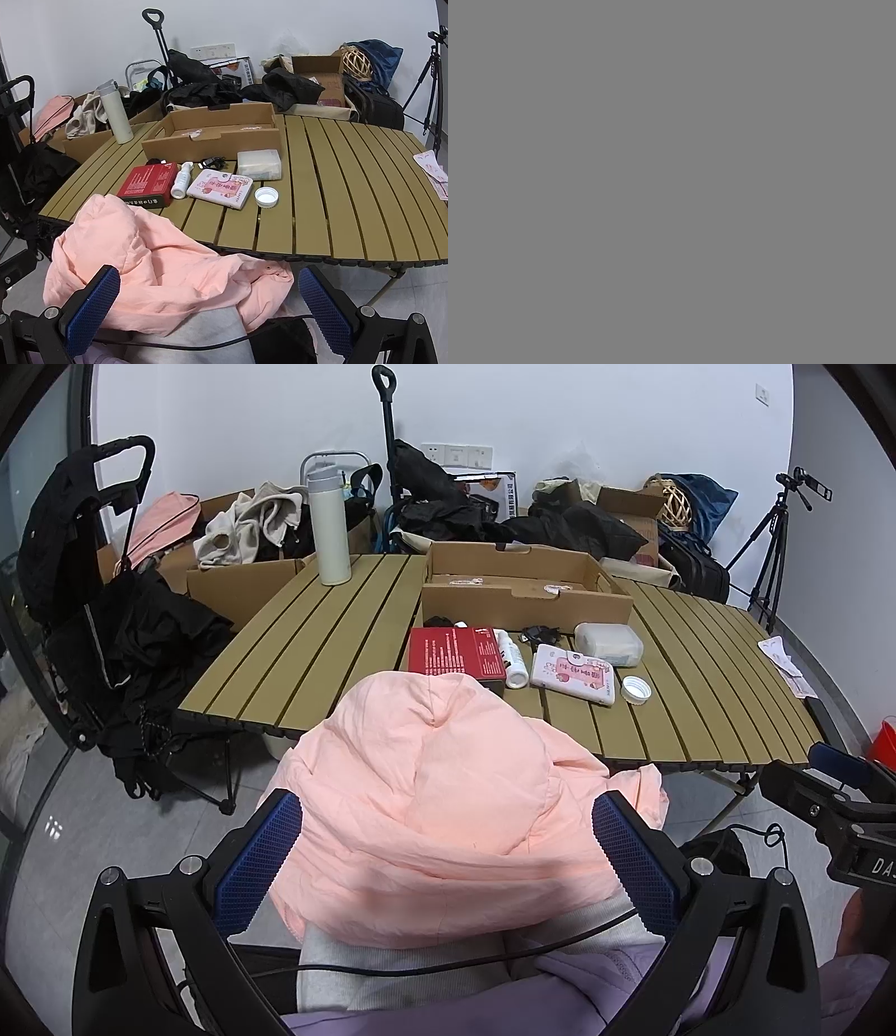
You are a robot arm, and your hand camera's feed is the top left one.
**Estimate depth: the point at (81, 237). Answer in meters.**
0.263m

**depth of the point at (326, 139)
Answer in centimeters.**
53.5cm

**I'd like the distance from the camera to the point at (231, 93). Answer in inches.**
32.5in

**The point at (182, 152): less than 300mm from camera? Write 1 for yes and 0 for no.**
0

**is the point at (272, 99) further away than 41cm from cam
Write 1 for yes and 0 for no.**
1

